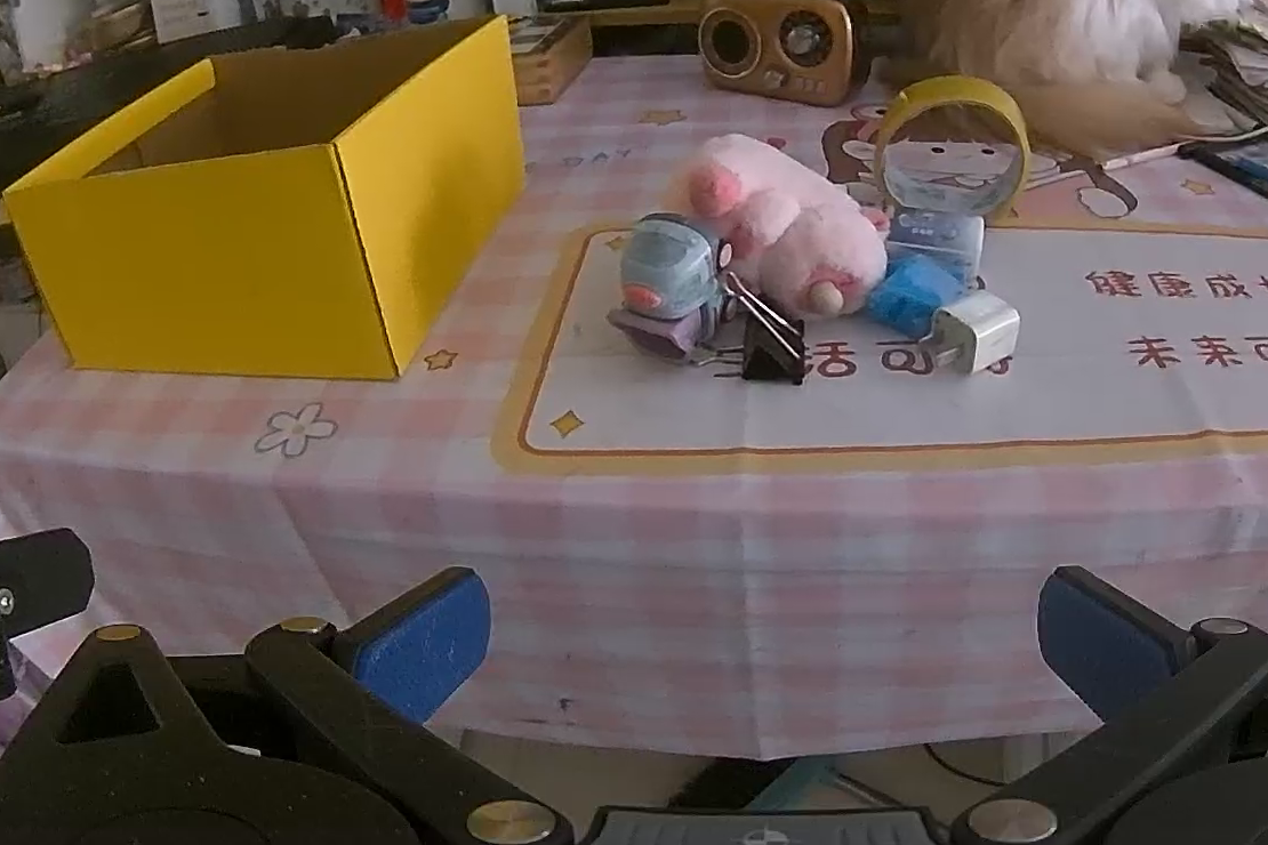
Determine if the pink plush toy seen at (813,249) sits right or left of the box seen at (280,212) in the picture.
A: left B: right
B

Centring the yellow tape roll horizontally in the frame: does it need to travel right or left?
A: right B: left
B

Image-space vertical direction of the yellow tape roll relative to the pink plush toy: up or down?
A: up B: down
A

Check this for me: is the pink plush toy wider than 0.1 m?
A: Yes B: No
B

